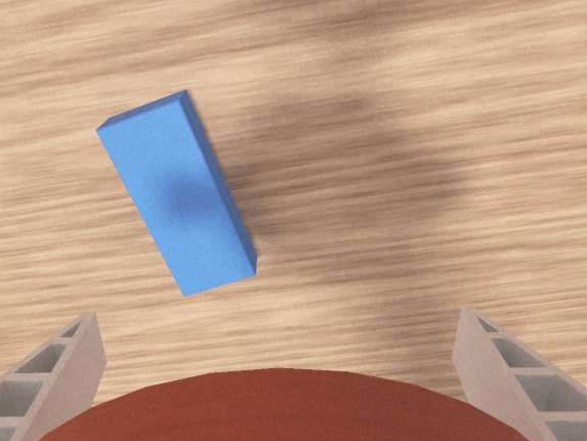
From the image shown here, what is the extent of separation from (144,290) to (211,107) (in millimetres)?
104

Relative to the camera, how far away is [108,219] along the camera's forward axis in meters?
0.238

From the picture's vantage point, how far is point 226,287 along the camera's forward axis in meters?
0.258

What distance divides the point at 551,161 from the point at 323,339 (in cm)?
14.3

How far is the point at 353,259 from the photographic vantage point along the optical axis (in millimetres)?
253

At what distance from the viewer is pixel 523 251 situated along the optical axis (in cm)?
25.4

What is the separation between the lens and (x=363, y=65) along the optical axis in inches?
8.28

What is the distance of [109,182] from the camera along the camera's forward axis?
229mm

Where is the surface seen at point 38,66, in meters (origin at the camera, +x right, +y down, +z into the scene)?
(-0.106, -0.064, 0.205)

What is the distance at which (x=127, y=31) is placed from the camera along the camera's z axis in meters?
0.200

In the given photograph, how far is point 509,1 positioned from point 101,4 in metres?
0.160

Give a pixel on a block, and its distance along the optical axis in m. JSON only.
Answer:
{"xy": [180, 192], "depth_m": 0.211}

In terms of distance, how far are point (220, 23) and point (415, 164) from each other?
105mm

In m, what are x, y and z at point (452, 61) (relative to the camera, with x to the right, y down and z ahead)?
(0.065, -0.066, 0.211)

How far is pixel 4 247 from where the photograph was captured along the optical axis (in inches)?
9.55
